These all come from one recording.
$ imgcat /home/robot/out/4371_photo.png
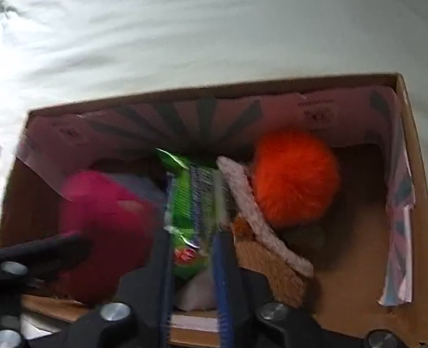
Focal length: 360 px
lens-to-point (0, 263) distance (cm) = 10.9
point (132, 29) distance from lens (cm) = 41.6
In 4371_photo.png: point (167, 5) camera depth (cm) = 41.2
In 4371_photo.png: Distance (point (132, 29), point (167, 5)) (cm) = 5.4
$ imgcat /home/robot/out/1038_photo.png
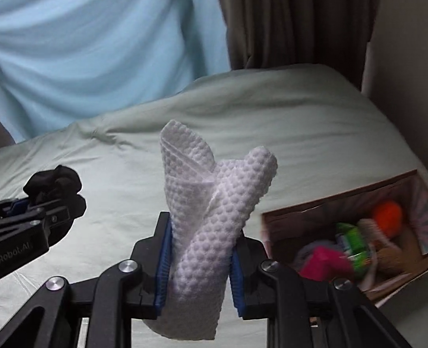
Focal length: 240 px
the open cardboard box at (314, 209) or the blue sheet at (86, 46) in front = open cardboard box
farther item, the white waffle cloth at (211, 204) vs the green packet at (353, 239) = green packet
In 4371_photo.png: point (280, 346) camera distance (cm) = 7.2
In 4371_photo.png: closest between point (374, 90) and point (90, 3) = point (374, 90)
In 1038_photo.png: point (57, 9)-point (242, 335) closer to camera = point (242, 335)
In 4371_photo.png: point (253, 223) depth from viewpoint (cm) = 23.1
